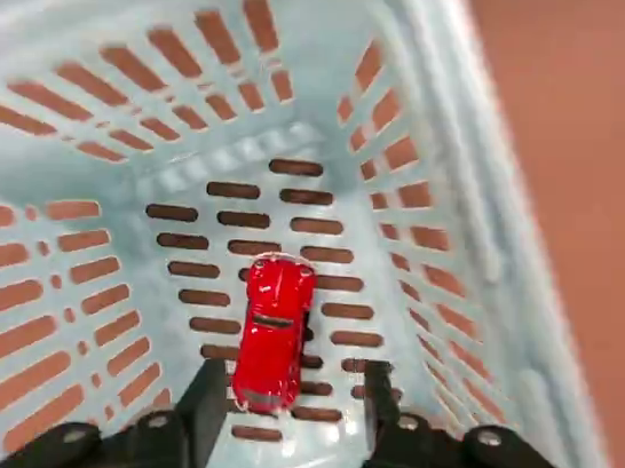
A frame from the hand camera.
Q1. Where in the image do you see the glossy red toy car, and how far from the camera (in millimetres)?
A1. column 276, row 333, 278 mm

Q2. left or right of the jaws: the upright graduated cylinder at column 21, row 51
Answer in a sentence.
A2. I can't see the upright graduated cylinder here.

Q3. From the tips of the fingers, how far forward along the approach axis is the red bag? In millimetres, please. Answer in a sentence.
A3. I can't spot any red bag.

